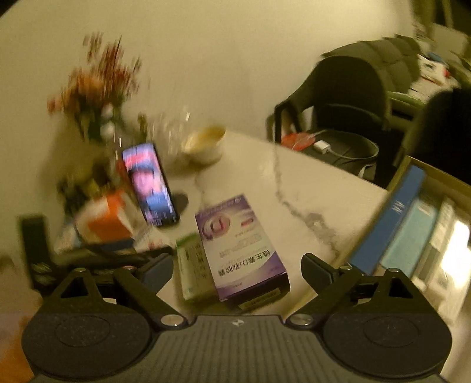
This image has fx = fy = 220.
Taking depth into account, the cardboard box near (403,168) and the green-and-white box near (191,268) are 0.310 m apart.
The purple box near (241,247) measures 0.073 m across.
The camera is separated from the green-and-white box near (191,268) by 0.293 m.
